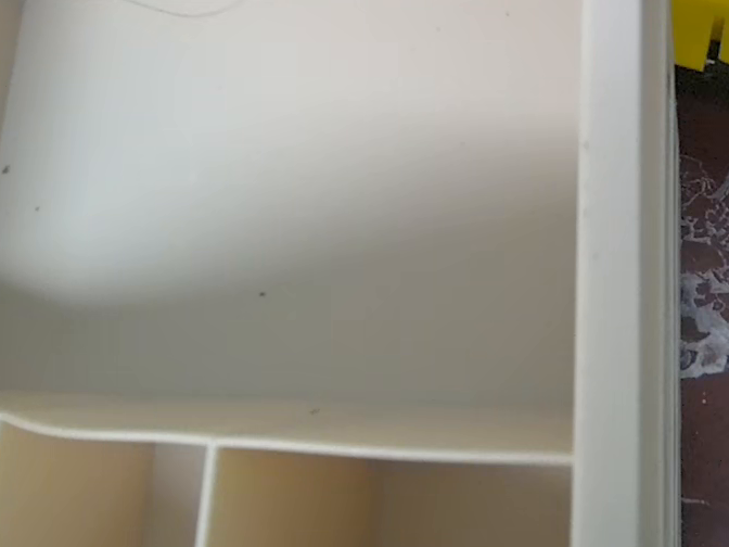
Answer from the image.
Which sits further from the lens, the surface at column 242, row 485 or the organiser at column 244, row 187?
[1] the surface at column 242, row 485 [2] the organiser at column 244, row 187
2
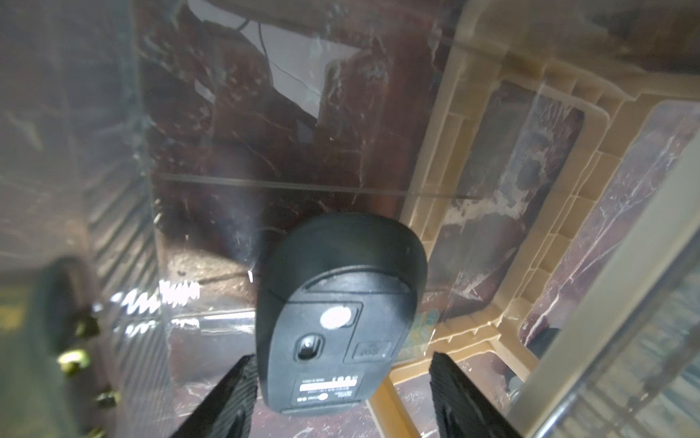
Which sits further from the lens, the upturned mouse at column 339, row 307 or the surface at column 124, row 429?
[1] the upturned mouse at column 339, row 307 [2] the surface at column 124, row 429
2
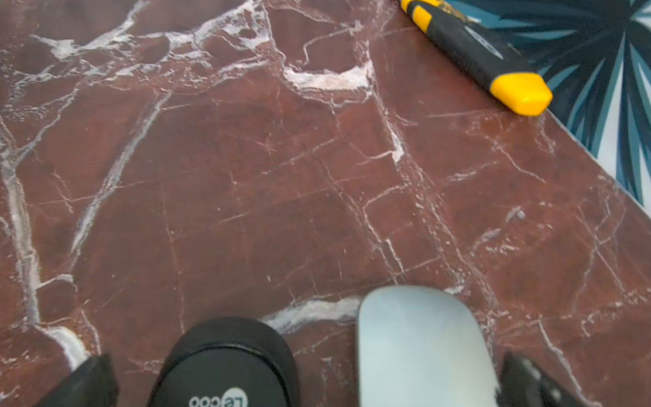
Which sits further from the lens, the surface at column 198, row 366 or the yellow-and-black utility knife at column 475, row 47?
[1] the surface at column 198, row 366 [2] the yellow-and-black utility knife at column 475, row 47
2
